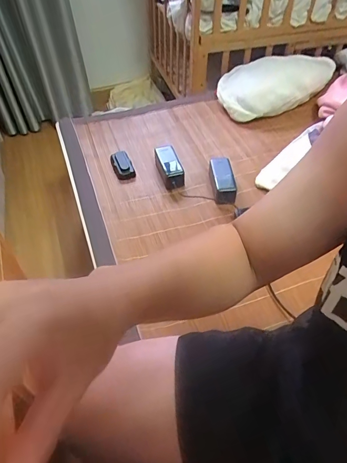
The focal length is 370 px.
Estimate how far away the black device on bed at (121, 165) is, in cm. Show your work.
Opposite edges: (117, 151), (128, 180)
Physical size ≈ 8.6 cm
Apparent size = sqrt((128 - 117)^2 + (180 - 151)^2) = 31 px
Depth = focal length * physical size / apparent size = 370 * 8.6 / 31 = 102.6 cm
